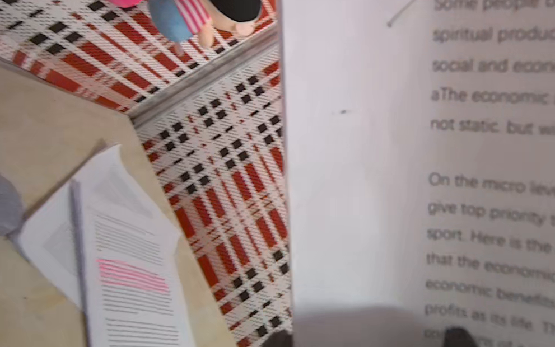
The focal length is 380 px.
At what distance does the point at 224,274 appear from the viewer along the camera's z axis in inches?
36.02

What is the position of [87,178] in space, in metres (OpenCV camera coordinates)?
(-0.281, 0.003, 0.671)

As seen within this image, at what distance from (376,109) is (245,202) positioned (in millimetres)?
843

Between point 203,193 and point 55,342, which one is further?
point 203,193

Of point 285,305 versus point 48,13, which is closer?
point 48,13

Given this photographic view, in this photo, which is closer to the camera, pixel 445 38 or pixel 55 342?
pixel 445 38

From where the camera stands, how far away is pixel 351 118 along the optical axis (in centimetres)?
8.4

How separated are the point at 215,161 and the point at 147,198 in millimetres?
186

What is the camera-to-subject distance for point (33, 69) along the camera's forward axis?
73.6cm

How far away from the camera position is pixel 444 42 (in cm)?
7.5

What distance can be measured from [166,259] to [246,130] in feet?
1.060

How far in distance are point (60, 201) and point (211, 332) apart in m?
0.330

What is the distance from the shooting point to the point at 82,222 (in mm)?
607

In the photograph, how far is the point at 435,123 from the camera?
8.1cm

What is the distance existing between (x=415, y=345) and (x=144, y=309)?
0.597m

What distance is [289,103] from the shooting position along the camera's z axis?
0.085m

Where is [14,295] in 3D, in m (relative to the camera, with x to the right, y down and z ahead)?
(-0.258, 0.112, 0.472)

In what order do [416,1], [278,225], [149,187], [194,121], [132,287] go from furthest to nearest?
[194,121], [278,225], [149,187], [132,287], [416,1]

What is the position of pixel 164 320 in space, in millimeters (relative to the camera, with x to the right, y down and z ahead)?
(-161, 207, 654)

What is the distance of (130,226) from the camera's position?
0.710 m

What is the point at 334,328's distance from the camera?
9.6cm

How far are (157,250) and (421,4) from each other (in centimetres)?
72.4

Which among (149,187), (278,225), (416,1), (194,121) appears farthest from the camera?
(194,121)
